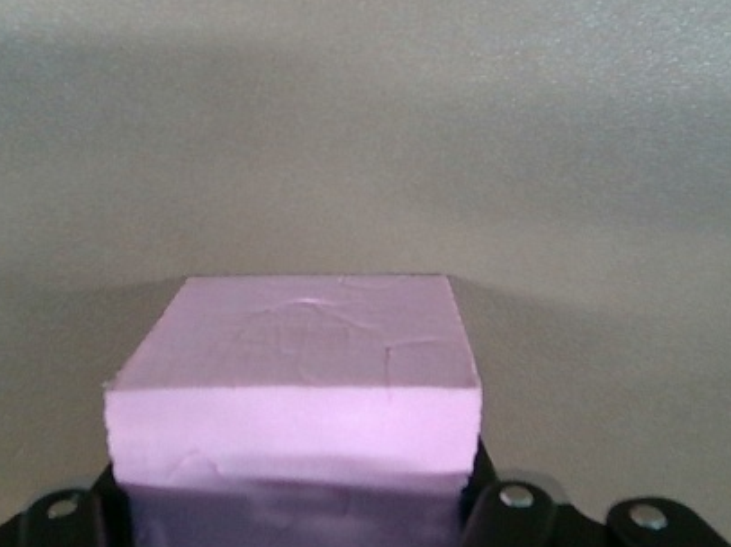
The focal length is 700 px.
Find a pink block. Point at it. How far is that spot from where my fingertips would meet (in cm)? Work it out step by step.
Where the fingertips would meet: at (309, 425), depth ≈ 16.4 cm
Pink block: at (292, 416), depth ≈ 11.2 cm
Forward = object depth - fingertip depth = 11.2 - 16.4 = -5.2 cm
Right of the fingertips ≈ 0.1 cm
Down from the fingertips ≈ -2.0 cm
Distance = √(forward² + right² + down²) = √((-5.2)² + 0.1² + (-2.0)²) = 5.6 cm
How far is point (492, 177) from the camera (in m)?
0.17
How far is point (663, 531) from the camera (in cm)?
10.0
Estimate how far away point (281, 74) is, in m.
0.16
